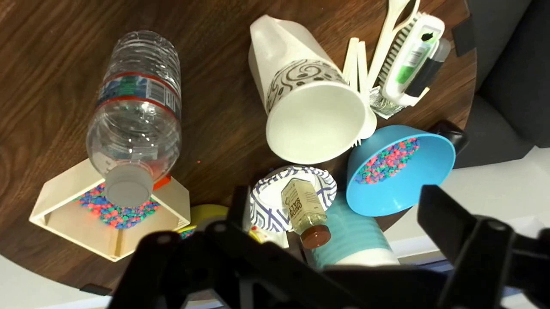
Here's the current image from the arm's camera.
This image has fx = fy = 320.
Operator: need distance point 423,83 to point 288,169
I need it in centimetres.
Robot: 20.7
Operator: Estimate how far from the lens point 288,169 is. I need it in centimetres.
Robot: 45.8
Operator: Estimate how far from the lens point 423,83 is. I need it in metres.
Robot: 0.374
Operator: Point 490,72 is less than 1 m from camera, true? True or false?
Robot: false
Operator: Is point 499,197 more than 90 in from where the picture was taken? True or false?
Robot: false
